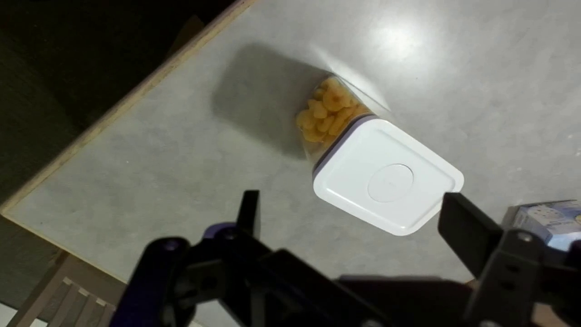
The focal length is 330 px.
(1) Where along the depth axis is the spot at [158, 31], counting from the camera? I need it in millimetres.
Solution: around 1085 mm
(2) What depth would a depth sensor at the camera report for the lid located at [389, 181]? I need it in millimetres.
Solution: around 360 mm
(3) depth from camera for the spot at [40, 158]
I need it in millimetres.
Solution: around 1256 mm
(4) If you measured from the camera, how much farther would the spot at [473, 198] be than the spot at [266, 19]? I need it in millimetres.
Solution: around 235 mm
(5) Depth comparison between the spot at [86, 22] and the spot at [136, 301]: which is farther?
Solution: the spot at [86, 22]
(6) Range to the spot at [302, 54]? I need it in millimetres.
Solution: around 432 mm
